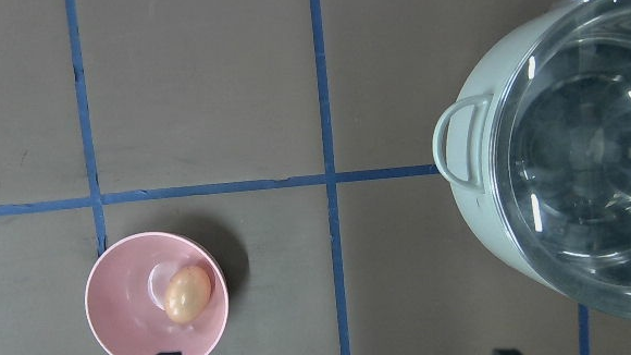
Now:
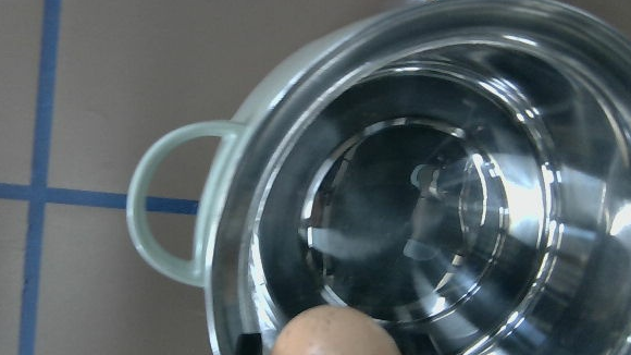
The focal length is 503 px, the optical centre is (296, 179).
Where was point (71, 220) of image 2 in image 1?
[353, 191]
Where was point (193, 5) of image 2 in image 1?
[406, 36]
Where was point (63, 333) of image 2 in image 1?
[360, 268]
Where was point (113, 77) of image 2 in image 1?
[364, 94]
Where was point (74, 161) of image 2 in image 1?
[349, 153]
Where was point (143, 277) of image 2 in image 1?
[405, 221]
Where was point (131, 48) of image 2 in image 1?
[372, 73]
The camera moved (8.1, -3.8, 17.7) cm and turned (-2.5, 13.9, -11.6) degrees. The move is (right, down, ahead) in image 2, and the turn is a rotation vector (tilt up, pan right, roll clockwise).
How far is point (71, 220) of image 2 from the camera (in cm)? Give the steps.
Same point in image 1: (353, 191)
Lens distortion: small
Corrected for the turn = (353, 191) rotated by (2.5, -13.9, 11.6) degrees = (230, 168)
Disparity in x = 230 - 71 = 159 px
Pixels from centre = 230 - 296 = -66 px
Depth = (focal length * move right - pixels from centre * move ahead) / disparity = (503 * 8.1 - (-66) * 17.7) / 159 = (4074.3 - (-1168.2)) / 159 = 5242.5 / 159 = 33.0 cm
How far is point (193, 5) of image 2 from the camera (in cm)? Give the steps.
Same point in image 1: (406, 36)
Lens distortion: small
Corrected for the turn = (406, 36) rotated by (2.5, -13.9, 11.6) degrees = (312, 29)
Disparity in x = 312 - 193 = 119 px
Pixels from centre = 312 - 296 = 16 px
Depth = (focal length * move right - pixels from centre * move ahead) / disparity = (503 * 8.1 - 16 * 17.7) / 119 = (4074.3 - 283.2) / 119 = 3791.1 / 119 = 31.9 cm
